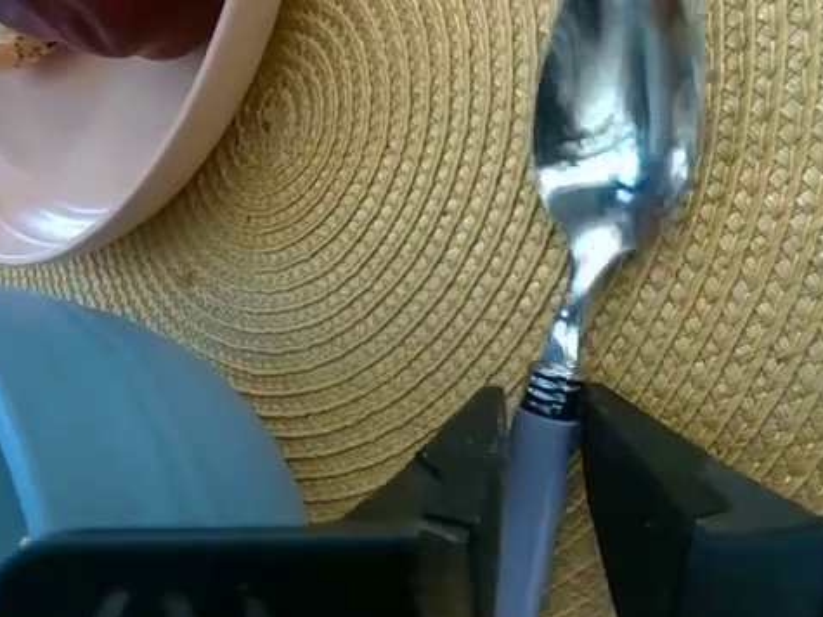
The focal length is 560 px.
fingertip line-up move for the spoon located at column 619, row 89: right: 0.4 in; up: 2.3 in
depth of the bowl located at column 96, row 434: 3.3 in
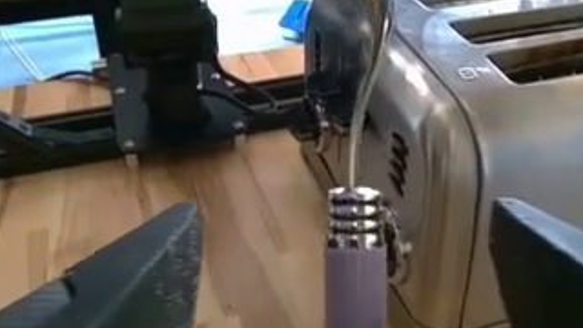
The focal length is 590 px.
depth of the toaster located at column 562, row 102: 13.1 in
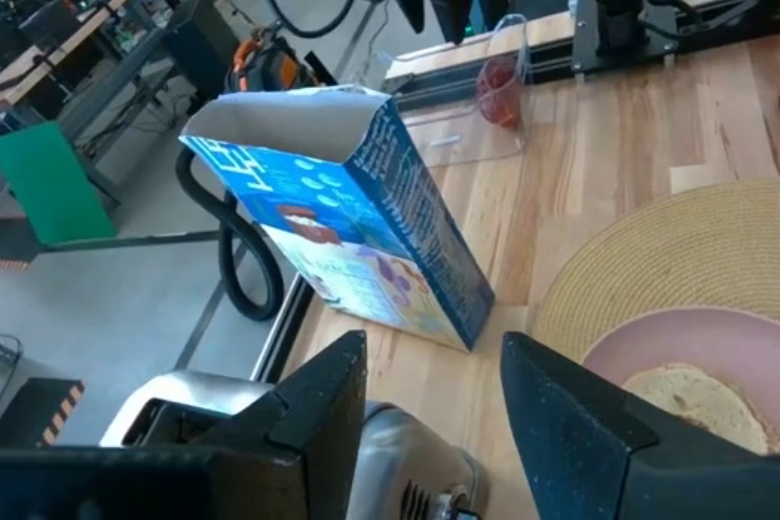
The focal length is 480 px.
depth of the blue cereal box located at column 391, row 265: 15.9 in
